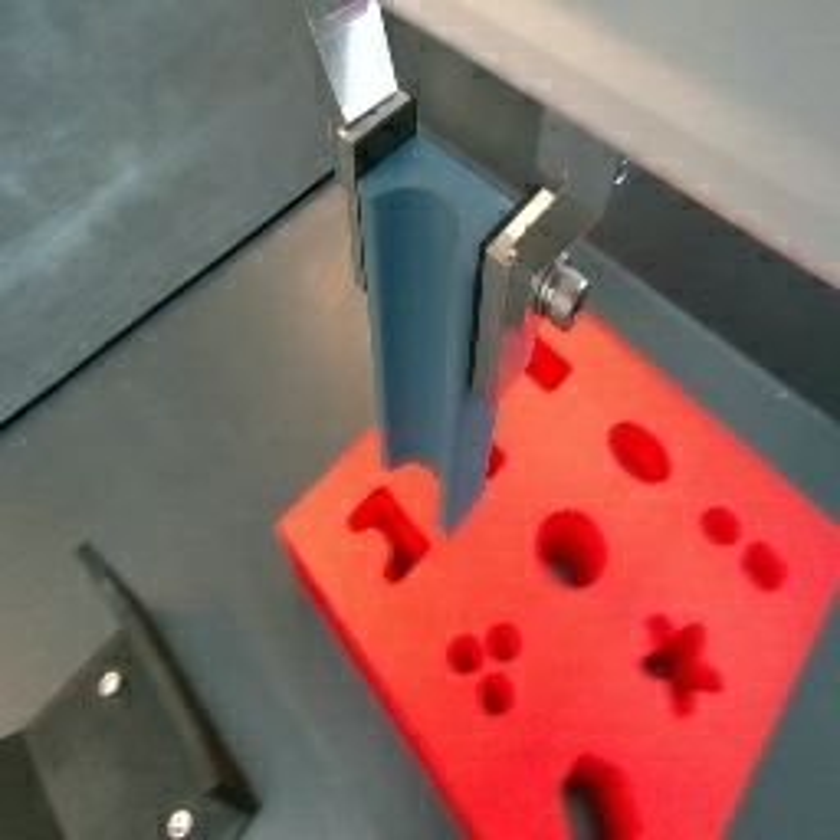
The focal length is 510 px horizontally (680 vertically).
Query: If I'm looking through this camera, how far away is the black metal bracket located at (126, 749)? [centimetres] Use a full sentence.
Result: In this image, the depth of the black metal bracket located at (126, 749) is roughly 27.4cm.
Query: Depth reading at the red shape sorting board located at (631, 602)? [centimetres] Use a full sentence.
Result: The red shape sorting board located at (631, 602) has a depth from the camera of 26.4cm.
